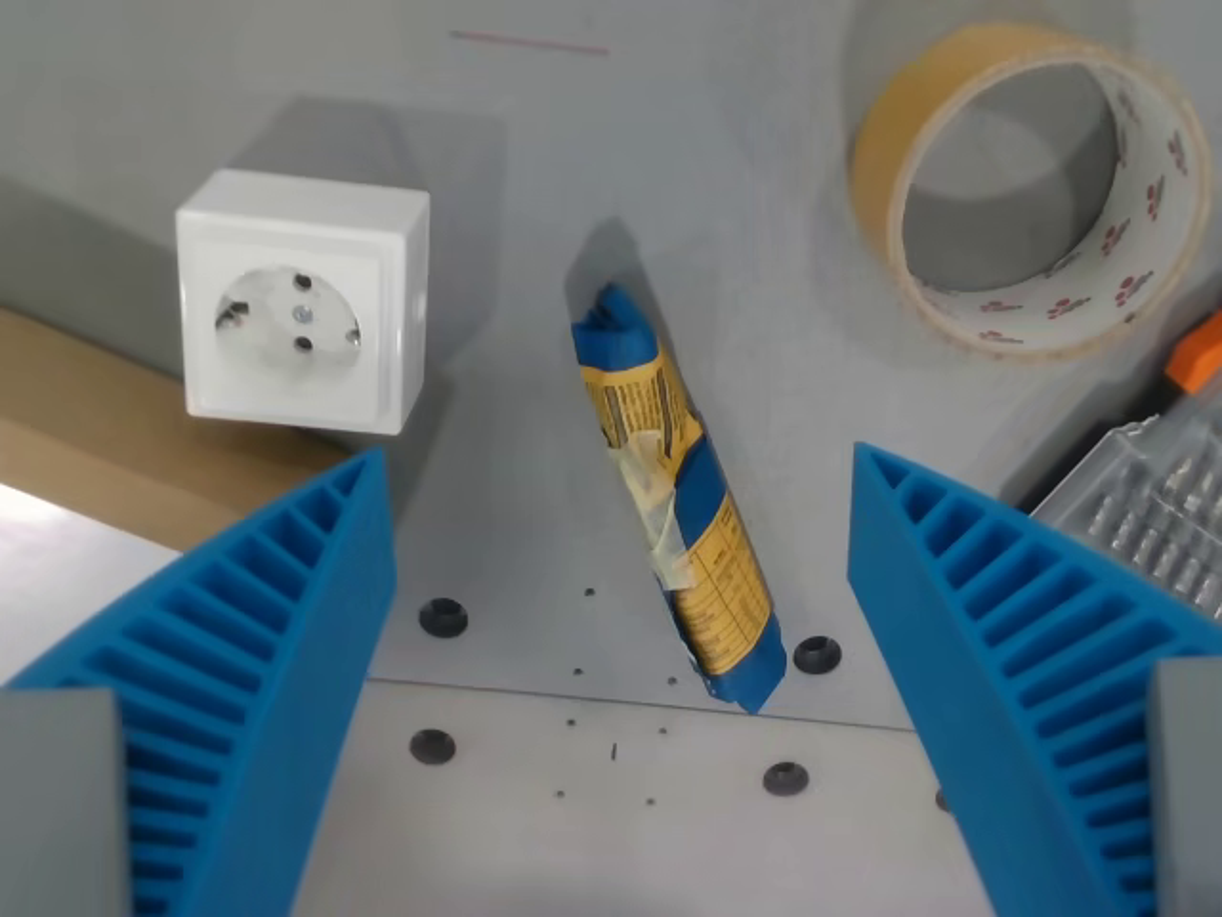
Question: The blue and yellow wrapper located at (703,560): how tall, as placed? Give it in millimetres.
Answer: Its top is 36 mm up.

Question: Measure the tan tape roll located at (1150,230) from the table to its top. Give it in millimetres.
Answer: It's 48 mm tall.

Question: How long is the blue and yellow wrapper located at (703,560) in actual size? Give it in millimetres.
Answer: Best guess, 154 mm.

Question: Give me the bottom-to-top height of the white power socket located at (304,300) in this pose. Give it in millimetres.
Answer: Its top is 47 mm up.

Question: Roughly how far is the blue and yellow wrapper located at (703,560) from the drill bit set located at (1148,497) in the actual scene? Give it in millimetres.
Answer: Estimated: 149 mm.

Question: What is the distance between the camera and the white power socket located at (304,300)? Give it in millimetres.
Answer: That's 334 mm.

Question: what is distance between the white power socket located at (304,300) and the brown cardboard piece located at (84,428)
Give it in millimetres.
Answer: Around 73 mm.

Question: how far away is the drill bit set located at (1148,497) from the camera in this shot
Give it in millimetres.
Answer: Depth: 385 mm.

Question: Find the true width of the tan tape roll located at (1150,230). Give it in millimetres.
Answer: Maybe 97 mm.

